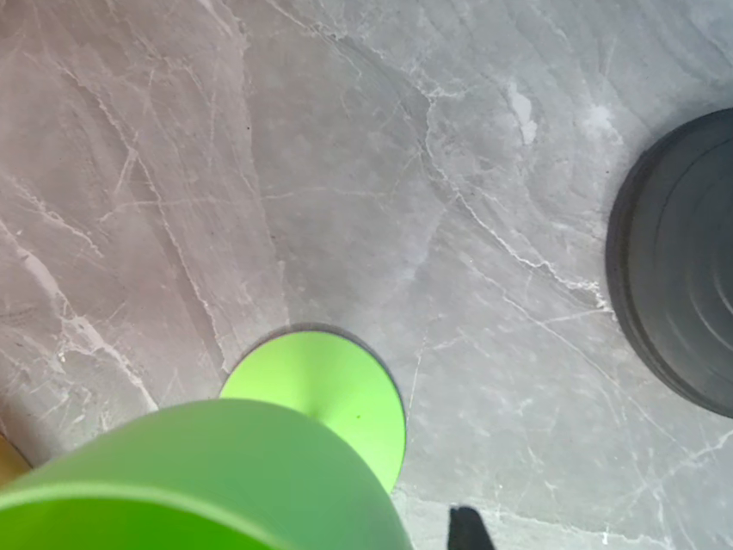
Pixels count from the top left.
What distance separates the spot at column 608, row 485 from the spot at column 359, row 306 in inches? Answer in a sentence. The Euclidean distance from the spot at column 608, row 485 to the spot at column 359, row 306 measures 4.6 inches.
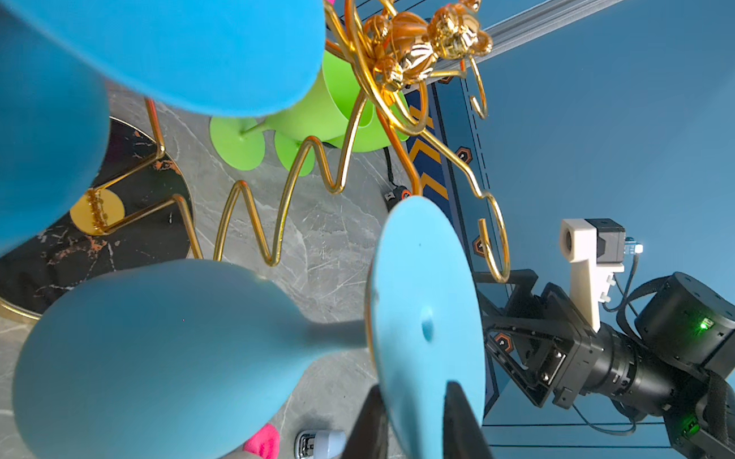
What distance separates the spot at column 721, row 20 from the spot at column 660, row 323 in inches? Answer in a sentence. The Euclidean distance from the spot at column 721, row 20 to the spot at column 660, row 323 measures 24.4 inches.
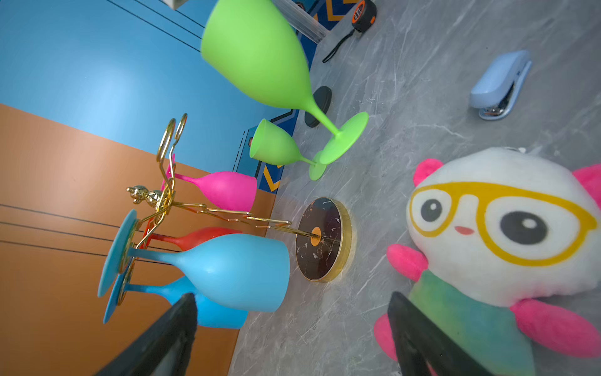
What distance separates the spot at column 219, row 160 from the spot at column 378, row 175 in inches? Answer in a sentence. The Euclidean distance from the spot at column 219, row 160 to the spot at column 378, row 175 measures 19.9 inches.
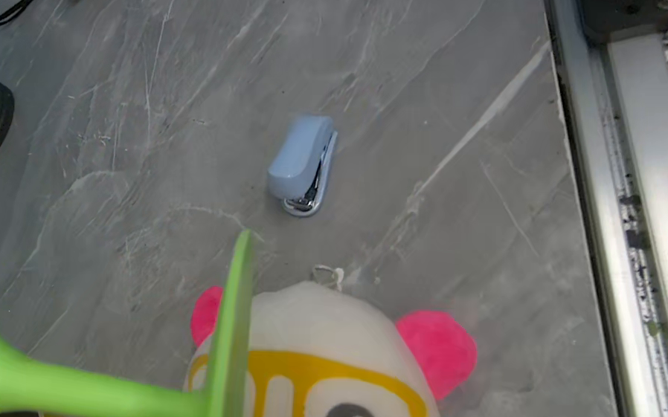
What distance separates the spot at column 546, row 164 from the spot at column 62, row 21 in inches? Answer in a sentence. The Euclidean distance from the spot at column 546, row 164 to the spot at column 62, row 21 measures 19.9 inches.
